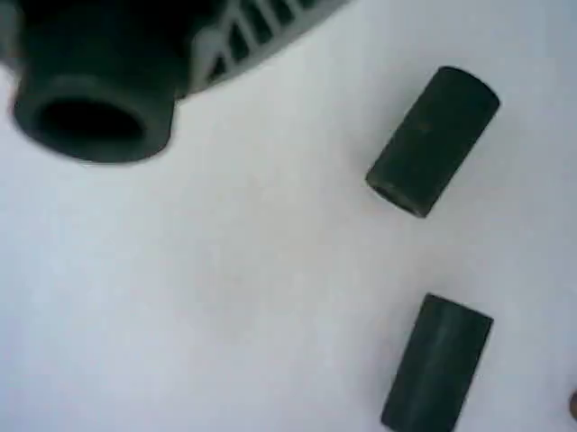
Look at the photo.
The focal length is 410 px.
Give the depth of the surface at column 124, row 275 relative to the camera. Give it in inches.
About 9.1 inches
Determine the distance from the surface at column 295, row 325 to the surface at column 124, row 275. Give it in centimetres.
About 10.1 centimetres
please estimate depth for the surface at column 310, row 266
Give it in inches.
About 8.9 inches
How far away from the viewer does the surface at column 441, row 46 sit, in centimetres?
About 23.3 centimetres
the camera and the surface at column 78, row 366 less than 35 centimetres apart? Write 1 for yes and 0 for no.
1
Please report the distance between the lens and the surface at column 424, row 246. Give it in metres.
About 0.223 metres
